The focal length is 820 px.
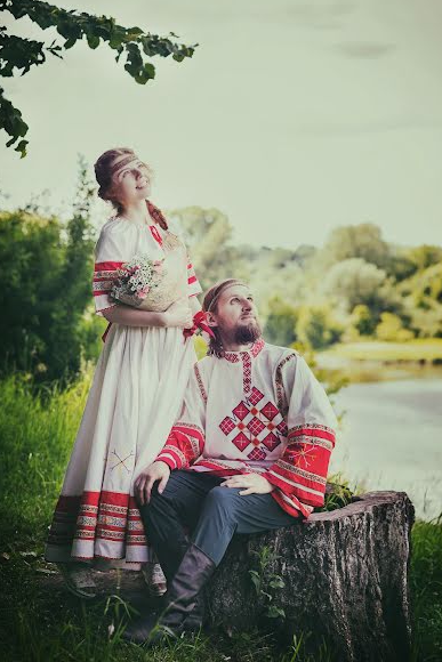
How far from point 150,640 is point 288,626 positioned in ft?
1.85

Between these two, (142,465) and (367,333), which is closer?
(142,465)

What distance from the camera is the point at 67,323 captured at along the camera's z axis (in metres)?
7.27

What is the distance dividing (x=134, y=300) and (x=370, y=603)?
1.52m

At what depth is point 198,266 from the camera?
8.60 m

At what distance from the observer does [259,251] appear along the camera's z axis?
28.0 feet

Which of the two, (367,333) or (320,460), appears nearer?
(320,460)

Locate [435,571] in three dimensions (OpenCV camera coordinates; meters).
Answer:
(1.17, 1.31, 4.45)

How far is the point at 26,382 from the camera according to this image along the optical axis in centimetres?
694

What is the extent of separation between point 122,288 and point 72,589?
1279 millimetres

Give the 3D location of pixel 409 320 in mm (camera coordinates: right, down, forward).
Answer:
(1940, -112, 8394)

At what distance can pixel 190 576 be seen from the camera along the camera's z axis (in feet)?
9.60

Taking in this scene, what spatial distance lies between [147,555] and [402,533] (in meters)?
1.04

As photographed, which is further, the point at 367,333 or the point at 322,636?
the point at 367,333

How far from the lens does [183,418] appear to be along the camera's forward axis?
3.33 m

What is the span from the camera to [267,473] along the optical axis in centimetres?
314

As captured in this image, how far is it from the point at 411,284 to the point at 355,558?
5629 mm

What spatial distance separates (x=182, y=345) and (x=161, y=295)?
262mm

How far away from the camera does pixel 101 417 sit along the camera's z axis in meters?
3.26

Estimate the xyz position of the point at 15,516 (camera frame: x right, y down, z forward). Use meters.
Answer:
(-1.14, 1.03, 4.54)

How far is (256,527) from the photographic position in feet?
10.1
